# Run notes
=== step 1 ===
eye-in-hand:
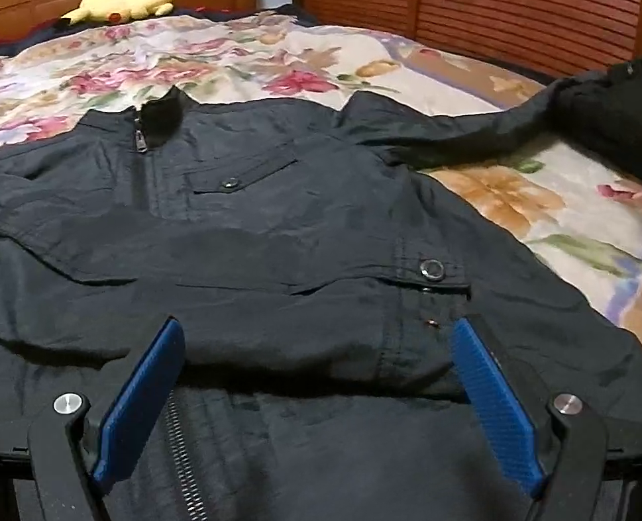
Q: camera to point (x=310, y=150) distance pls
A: Roughly 39.3 centimeters from the viewpoint.
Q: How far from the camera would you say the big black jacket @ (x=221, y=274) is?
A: I'd estimate 25.4 centimeters.
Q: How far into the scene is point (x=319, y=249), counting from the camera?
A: It's about 27.3 centimeters away.
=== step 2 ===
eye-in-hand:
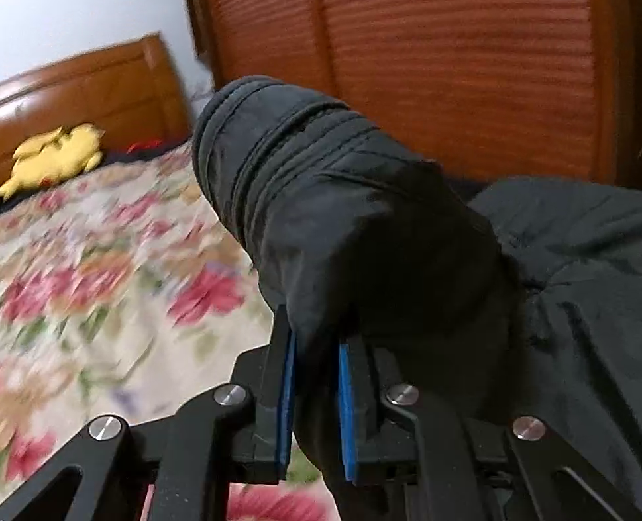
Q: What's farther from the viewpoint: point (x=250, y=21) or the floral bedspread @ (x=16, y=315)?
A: Farther: point (x=250, y=21)
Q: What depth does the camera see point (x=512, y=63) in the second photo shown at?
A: Roughly 54.8 centimeters.
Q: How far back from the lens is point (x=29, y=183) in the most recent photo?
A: 115.0 centimeters or so.
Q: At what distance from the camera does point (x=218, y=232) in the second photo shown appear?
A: 78.0 centimeters or so.
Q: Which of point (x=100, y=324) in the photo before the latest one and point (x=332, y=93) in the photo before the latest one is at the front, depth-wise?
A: Point (x=100, y=324) in the photo before the latest one is closest.
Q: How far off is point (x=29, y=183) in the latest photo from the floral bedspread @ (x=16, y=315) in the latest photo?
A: Roughly 75.7 centimeters.
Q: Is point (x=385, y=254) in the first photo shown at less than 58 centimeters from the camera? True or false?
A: True.
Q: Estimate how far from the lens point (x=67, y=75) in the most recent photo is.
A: 129.7 centimeters from the camera.
